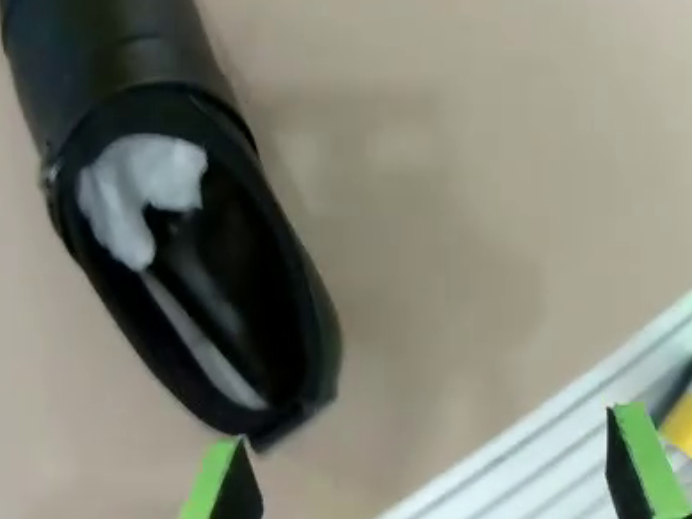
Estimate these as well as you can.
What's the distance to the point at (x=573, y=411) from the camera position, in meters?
About 0.460 meters.
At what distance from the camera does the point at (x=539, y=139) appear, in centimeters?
About 29.4 centimeters.
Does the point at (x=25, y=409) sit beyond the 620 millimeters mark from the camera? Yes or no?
No.
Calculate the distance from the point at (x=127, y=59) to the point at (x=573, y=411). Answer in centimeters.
About 40.4 centimeters.
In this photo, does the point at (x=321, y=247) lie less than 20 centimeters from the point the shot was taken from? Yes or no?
No.
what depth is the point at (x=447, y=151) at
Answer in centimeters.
About 29.0 centimeters.
